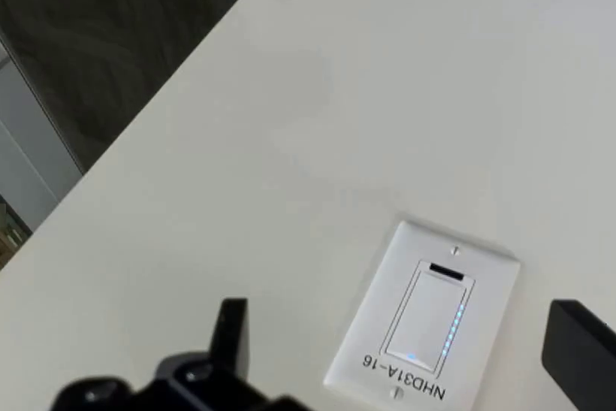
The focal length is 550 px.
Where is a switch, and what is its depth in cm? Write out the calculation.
Location: (424, 325)
Endpoints: (401, 304), (457, 328)
Apparent size = sqrt((457 - 401)^2 + (328 - 304)^2) = 61 px
Physical size: about 3.4 cm
Distance from the camera = focal length * physical size / apparent size = 550 * 3.4 / 61 = 30.7 cm
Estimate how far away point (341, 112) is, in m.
0.410
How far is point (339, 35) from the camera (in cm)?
45.9
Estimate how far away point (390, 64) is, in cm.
43.6
